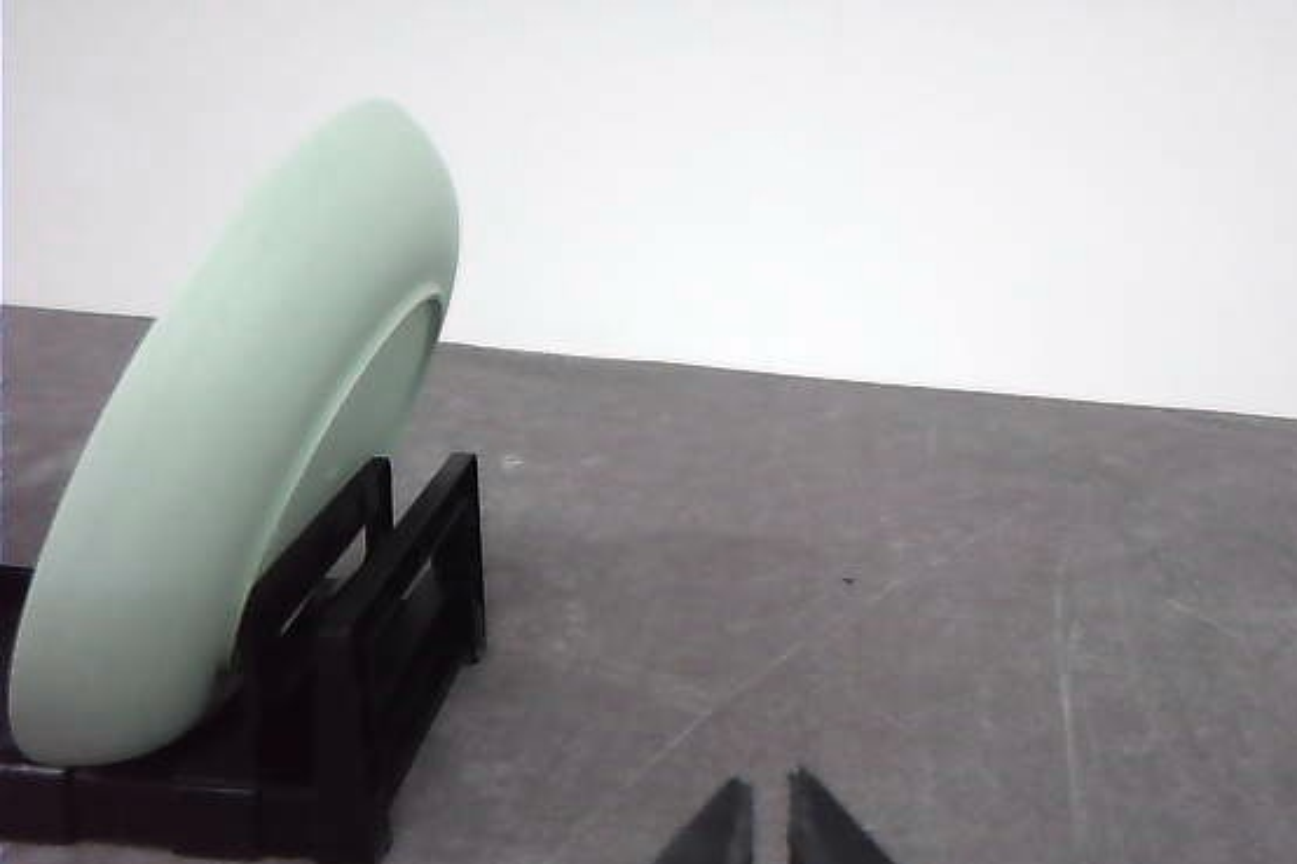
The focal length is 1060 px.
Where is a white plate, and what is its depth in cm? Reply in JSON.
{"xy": [277, 375], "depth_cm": 22.6}
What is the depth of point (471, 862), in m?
0.300
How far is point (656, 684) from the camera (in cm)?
38.5
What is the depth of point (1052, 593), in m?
0.479
